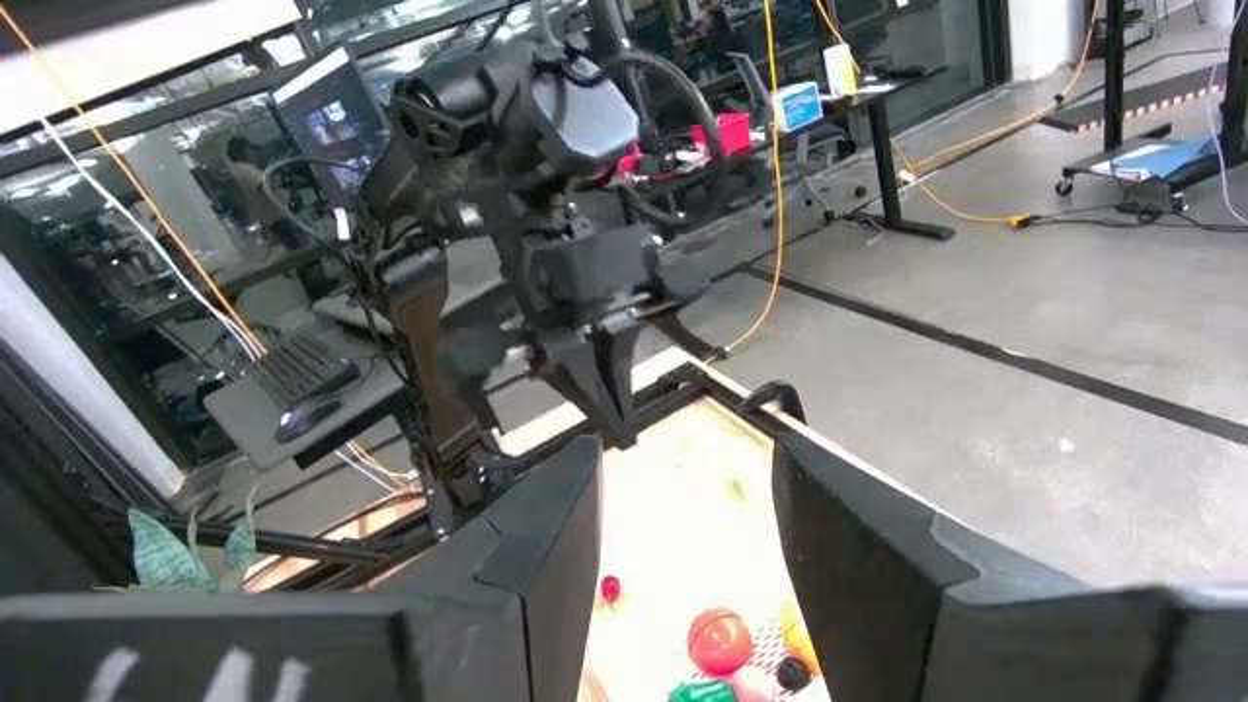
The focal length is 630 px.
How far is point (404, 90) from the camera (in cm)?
42.7
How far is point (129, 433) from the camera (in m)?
3.210
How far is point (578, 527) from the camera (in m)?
0.081
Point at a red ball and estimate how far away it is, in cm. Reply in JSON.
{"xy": [722, 644], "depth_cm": 52.1}
